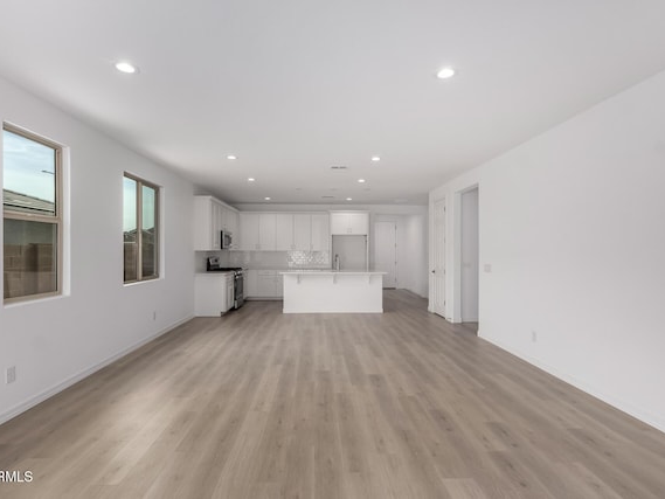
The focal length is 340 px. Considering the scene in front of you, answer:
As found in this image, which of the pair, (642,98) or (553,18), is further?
(642,98)

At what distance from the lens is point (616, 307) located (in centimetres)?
298

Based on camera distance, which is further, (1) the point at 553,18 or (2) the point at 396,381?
(2) the point at 396,381

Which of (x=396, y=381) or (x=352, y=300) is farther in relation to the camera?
(x=352, y=300)

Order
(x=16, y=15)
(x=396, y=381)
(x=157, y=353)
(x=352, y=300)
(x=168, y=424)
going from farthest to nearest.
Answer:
(x=352, y=300), (x=157, y=353), (x=396, y=381), (x=168, y=424), (x=16, y=15)

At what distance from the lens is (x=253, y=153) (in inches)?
181

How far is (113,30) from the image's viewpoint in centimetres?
202

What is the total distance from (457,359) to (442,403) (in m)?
1.36

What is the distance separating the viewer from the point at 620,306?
295 cm

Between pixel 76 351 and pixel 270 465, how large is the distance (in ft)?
8.50

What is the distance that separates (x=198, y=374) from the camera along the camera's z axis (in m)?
3.63

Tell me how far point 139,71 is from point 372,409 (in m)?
3.25

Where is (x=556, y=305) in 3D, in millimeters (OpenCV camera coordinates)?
(2390, 600, 3661)

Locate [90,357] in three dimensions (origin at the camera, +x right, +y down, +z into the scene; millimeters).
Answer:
(-2637, 1171, 3591)

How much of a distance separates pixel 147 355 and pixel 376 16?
14.4 ft

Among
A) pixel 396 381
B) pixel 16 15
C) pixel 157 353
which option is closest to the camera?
pixel 16 15

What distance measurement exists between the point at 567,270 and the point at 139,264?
210 inches

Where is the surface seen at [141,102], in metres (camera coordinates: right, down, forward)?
(-1.73, -1.33, 3.00)

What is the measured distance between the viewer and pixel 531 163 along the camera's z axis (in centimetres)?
410

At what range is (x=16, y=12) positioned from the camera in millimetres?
1854

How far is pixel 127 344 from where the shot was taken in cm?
433

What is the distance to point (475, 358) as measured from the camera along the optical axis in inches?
167

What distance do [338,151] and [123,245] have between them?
308 centimetres
